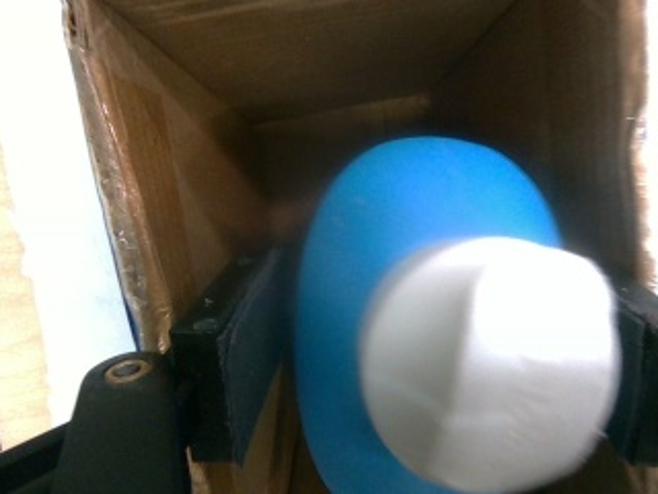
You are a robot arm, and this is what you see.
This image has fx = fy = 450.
Point to an open cardboard box, then give the depth in centimetres. x=190, y=134, 13.7 cm
Who is nearer to the camera, the point at x=159, y=301 or the point at x=593, y=204? the point at x=159, y=301
distance camera the point at x=307, y=157 24.0 cm
